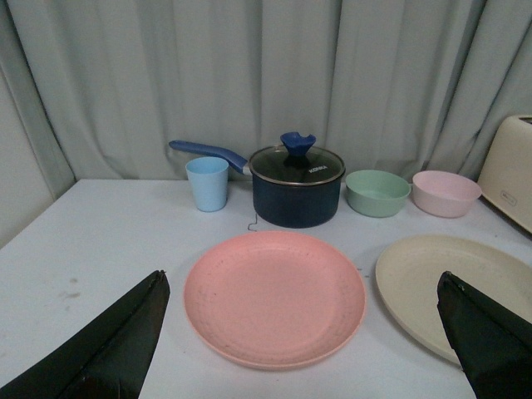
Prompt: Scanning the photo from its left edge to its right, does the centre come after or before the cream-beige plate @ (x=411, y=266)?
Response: Before

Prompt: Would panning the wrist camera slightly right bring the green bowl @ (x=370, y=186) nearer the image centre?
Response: Yes

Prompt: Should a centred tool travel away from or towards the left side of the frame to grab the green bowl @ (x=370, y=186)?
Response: Away from

